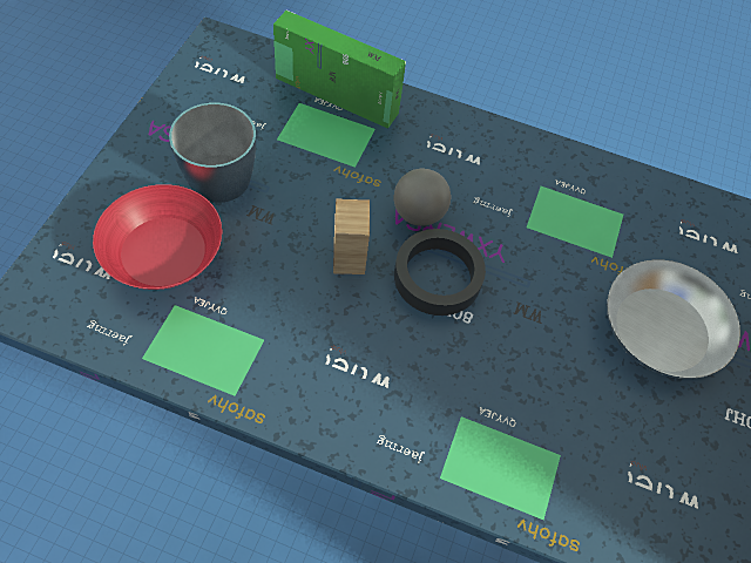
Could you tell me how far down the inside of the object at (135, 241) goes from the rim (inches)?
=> About 1.3 inches
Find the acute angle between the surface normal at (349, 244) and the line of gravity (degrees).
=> About 90 deg
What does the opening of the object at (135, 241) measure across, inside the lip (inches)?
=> About 5.3 inches
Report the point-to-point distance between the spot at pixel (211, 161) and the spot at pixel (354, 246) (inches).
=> About 9.4 inches
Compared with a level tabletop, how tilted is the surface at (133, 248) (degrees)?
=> About 0 deg
